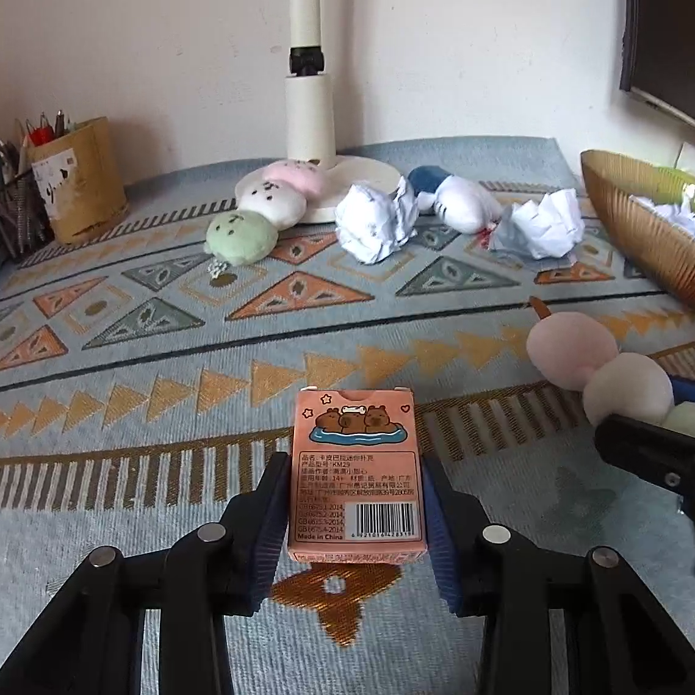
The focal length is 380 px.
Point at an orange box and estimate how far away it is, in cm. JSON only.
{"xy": [357, 496], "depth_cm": 10.4}
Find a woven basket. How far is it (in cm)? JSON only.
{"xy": [631, 232], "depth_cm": 20.5}
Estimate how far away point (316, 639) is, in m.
0.099
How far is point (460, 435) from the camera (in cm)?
15.3
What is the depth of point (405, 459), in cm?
11.2
